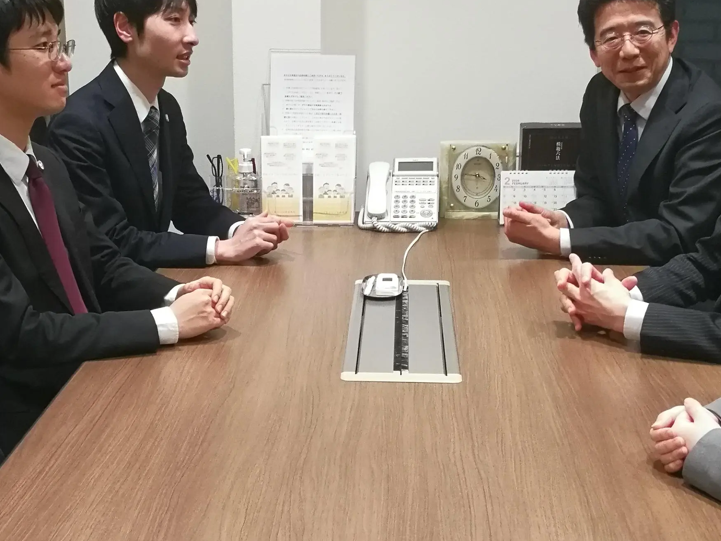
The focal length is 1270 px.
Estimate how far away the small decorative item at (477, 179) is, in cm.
319.5
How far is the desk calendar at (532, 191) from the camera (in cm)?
313.3
